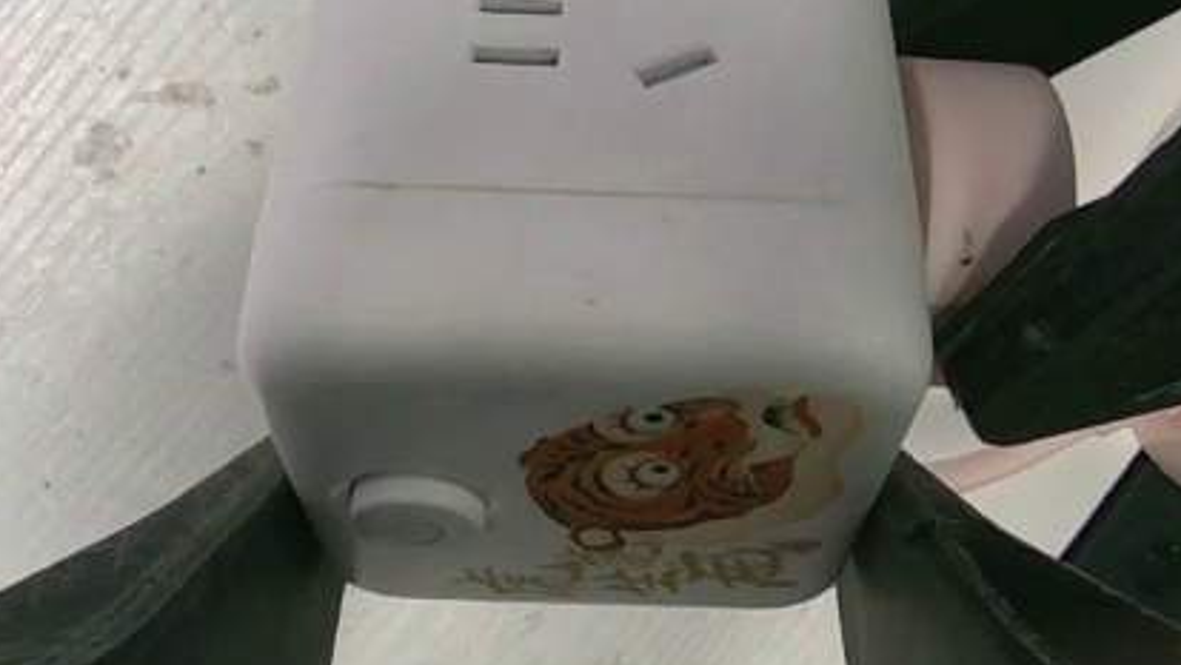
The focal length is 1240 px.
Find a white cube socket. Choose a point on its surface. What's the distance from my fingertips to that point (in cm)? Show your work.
Where the fingertips would meet: at (589, 447), depth: about 14.9 cm
White cube socket: at (591, 332), depth: about 9.3 cm
Ahead = object depth - fingertip depth = 9.3 - 14.9 = -5.6 cm
Right of the fingertips: about 0.2 cm
Down from the fingertips: about -1.5 cm
Straight-line distance = sqrt(ahead^2 + right^2 + down^2) = sqrt((-5.6)^2 + 0.2^2 + (-1.5)^2) = 5.8 cm
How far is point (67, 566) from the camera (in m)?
0.10
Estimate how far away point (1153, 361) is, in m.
0.12
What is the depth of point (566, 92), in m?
0.10
